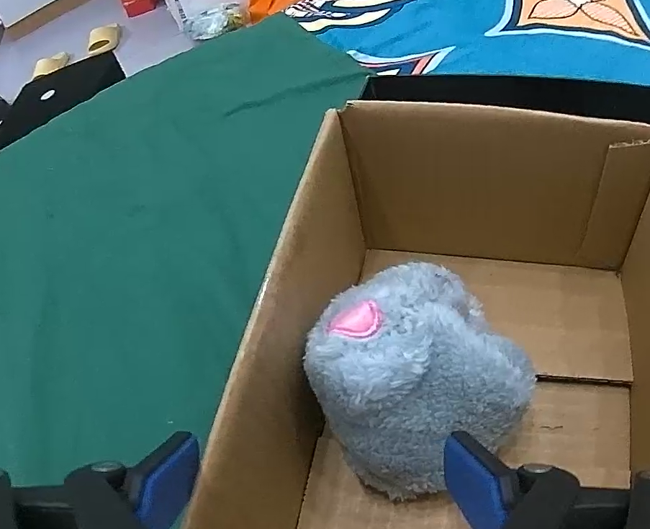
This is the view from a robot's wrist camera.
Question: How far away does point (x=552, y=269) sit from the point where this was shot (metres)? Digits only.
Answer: 0.265

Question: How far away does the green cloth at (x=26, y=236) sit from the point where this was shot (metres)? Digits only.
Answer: 0.410

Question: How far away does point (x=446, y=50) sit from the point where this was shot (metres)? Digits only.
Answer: 0.439

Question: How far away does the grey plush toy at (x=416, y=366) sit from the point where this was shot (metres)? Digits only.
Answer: 0.162

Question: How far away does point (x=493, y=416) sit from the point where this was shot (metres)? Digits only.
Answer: 0.174

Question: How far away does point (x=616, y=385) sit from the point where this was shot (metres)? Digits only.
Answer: 0.220

